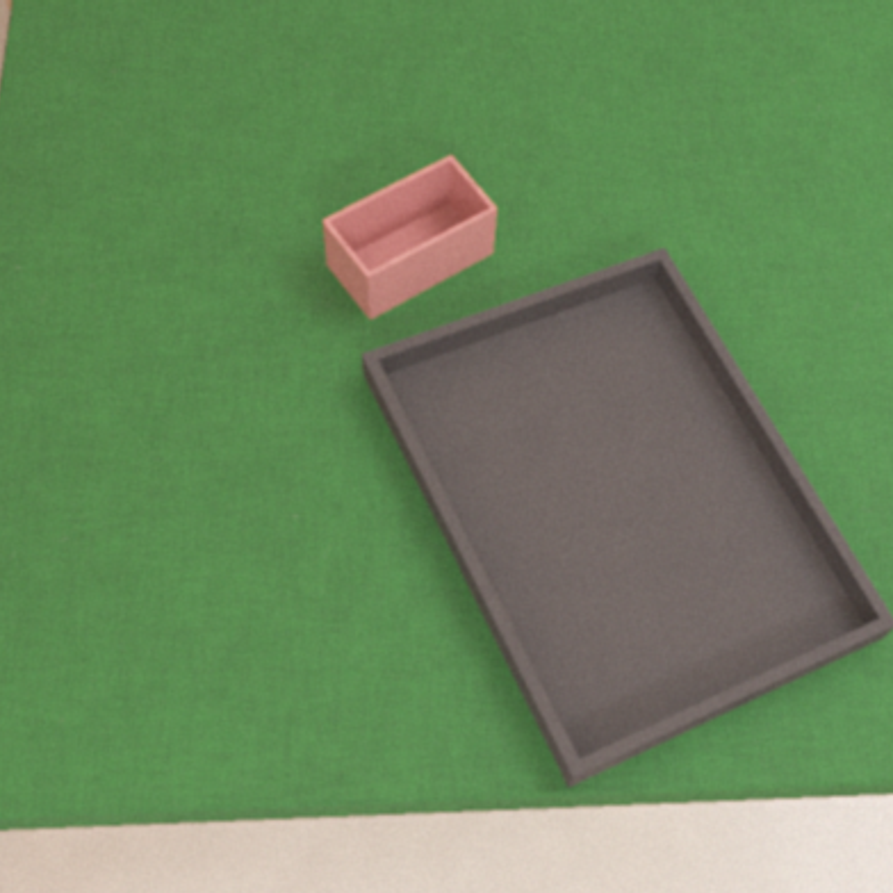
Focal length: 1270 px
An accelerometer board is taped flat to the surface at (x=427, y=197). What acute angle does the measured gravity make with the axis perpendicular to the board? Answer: 90°.
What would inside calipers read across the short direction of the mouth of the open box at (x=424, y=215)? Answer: 1.5 in.
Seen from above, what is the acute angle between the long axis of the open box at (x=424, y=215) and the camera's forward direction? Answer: 53°.
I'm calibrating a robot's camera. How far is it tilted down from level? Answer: 62°.
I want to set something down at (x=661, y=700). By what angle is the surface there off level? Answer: 0°.
